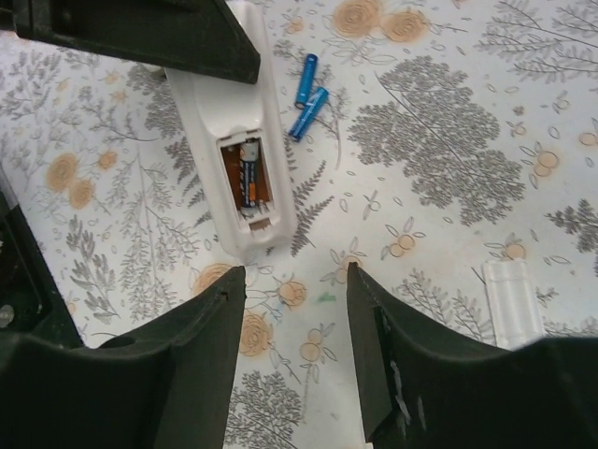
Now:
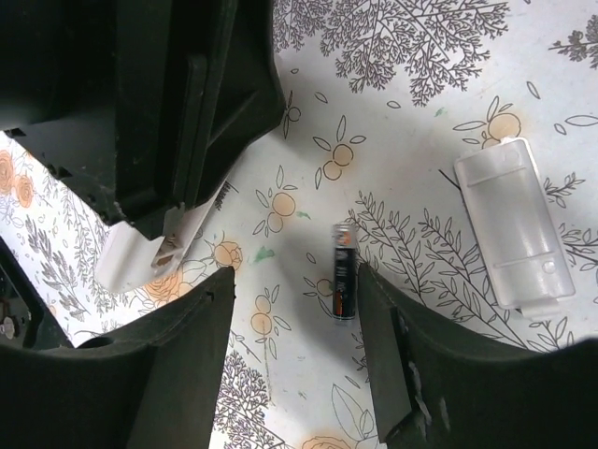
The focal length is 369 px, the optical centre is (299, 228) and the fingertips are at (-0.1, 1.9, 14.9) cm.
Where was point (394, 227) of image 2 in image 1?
[435, 298]
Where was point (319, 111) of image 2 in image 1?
[394, 209]
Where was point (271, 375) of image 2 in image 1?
[308, 396]
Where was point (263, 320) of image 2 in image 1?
[312, 349]
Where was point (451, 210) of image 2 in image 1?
[476, 294]
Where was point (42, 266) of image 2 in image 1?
[75, 264]
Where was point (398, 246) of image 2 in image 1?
[435, 311]
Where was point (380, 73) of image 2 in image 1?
[442, 198]
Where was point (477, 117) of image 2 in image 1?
[500, 241]
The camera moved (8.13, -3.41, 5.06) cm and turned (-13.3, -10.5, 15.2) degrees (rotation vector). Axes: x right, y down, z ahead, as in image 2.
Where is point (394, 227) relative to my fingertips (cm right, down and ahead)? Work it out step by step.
Match in image 1: (435, 298)
Lens distortion: small
Corrected for the turn = (435, 298) rotated by (13.3, 10.5, -15.2) degrees = (520, 164)
Parallax in x = 520 − 394 = 126 px
Pixels from centre = 520 − 299 = 221 px
Depth = (focal length × move right − pixels from centre × move ahead) ÷ parallax = (369 × 8.13 − 221 × 5.06) ÷ 126 = (2999.97 − 1118.26) ÷ 126 = 1881.71 ÷ 126 = 14.9 cm
Right of the camera = (x − centre x) × depth ÷ focal length = (394 − 299) × 14.9 ÷ 369 = 3.8 cm
Down from the camera = (y − centre y) × depth ÷ focal length = (227 − 228) × 14.9 ÷ 369 = 0.0 cm
From the fingertips = (right, down, depth) − fingertips = (3.8, 0.0, 14.9) − (-0.1, 1.9, 14.9) = (3.9, -1.9, 0.0) cm
Between the fingers? maybe
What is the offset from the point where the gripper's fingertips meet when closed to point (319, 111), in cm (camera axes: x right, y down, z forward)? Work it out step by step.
Match in image 1: (394, 209)
Lens distortion: small
Corrected for the turn = (394, 209) rotated by (13.3, 10.5, -15.2) degrees = (455, 79)
Parallax in x = 455 − 319 = 136 px
Pixels from centre = 455 − 299 = 156 px
Depth = (focal length × move right − pixels from centre × move ahead) ÷ parallax = (369 × 8.13 − 156 × 5.06) ÷ 136 = (2999.97 − 789.36) ÷ 136 = 2210.61 ÷ 136 = 16.3 cm
Right of the camera = (x − centre x) × depth ÷ focal length = (319 − 299) × 16.3 ÷ 369 = 0.9 cm
Down from the camera = (y − centre y) × depth ÷ focal length = (111 − 228) × 16.3 ÷ 369 = -5.2 cm
From the fingertips = (right, down, depth) − fingertips = (0.9, -5.2, 16.3) − (-0.1, 1.9, 14.9) = (1.0, -7.1, 1.4) cm
Between the fingers? no
